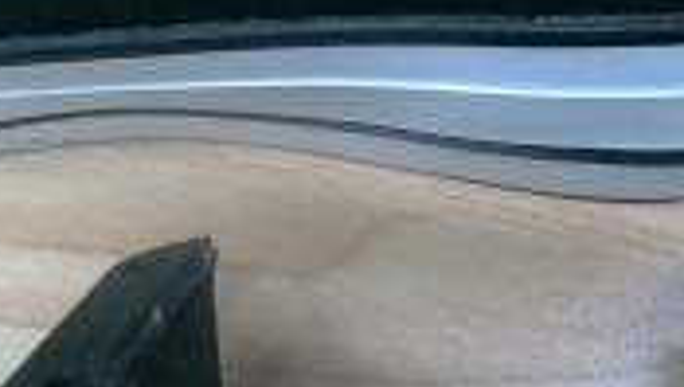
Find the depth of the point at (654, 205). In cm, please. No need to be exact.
Its depth is about 12 centimeters.
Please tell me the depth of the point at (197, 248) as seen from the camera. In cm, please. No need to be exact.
Looks like 9 centimeters.
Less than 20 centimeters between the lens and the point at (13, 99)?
yep
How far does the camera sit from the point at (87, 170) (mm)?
128 millimeters, roughly.
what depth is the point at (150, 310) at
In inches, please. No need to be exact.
Around 3 inches.
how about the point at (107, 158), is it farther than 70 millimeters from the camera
yep
